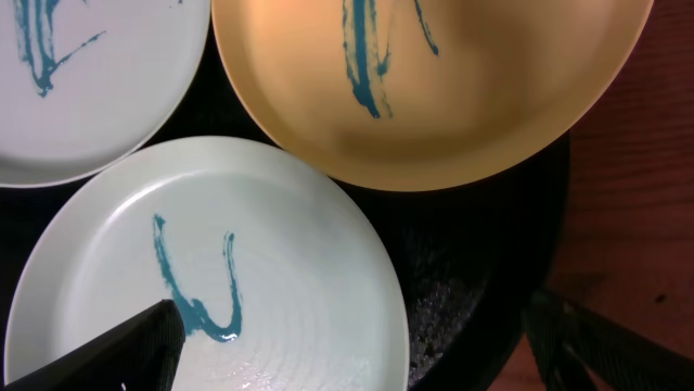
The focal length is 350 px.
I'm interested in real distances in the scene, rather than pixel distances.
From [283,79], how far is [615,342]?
0.522ft

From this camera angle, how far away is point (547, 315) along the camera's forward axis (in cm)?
8.6

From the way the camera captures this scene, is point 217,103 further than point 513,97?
Yes

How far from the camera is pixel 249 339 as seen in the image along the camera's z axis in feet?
0.569

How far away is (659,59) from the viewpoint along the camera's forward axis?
0.581 ft

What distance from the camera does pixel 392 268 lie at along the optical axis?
16.0 cm

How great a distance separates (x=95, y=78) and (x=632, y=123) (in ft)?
0.906

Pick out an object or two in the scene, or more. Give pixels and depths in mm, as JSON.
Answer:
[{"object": "yellow plate", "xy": [455, 98], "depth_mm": 162}]

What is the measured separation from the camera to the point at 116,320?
0.178 m

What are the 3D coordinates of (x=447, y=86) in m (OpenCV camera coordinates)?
(0.048, -0.050, 0.163)

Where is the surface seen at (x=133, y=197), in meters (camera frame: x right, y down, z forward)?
(-0.107, 0.002, 0.179)

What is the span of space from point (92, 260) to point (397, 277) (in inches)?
6.17

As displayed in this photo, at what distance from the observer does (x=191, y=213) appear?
0.585 ft

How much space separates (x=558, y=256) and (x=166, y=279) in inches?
7.79

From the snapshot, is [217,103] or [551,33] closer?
[551,33]

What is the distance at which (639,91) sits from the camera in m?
0.177

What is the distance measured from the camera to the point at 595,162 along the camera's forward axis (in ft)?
0.578
